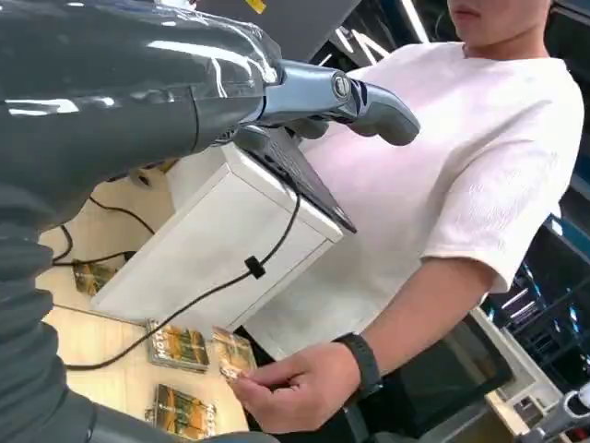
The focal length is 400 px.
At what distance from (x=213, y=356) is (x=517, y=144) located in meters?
0.499

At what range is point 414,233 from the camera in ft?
1.998

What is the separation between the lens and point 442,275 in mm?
484

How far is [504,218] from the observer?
49.0 centimetres

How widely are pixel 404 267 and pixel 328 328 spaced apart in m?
0.164

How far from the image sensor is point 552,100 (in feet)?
1.762

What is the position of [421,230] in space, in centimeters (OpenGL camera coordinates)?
(19.5, -1.3, -60.6)

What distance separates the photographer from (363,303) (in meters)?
0.659

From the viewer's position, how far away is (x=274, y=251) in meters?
0.471

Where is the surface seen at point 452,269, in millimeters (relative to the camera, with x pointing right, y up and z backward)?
(195, -60, -486)

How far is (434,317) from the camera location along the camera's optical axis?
0.469 metres

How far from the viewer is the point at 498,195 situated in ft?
1.642

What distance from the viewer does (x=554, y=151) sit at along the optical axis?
1.673 ft

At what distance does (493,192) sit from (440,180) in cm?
9.4

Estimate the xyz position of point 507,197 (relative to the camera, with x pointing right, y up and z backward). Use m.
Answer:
(0.271, 0.030, -0.497)
